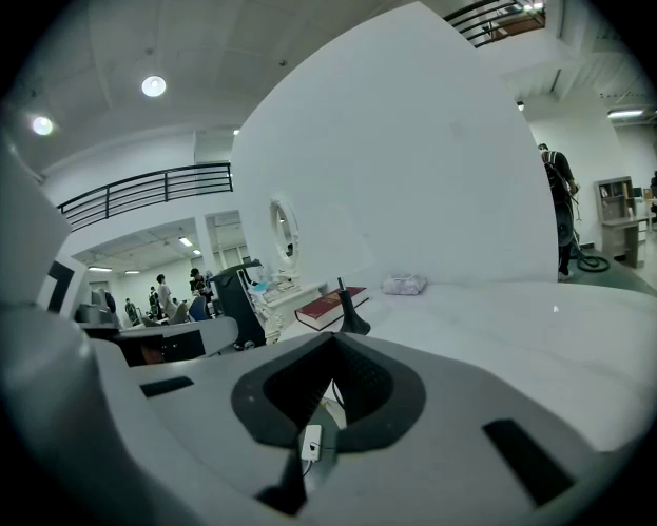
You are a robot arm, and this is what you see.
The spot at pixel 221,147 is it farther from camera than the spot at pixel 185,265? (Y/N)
N
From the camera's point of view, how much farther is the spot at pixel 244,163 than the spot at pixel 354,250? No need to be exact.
172 cm
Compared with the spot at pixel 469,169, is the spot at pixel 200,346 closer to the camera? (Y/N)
Y
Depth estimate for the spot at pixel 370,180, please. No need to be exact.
68 cm
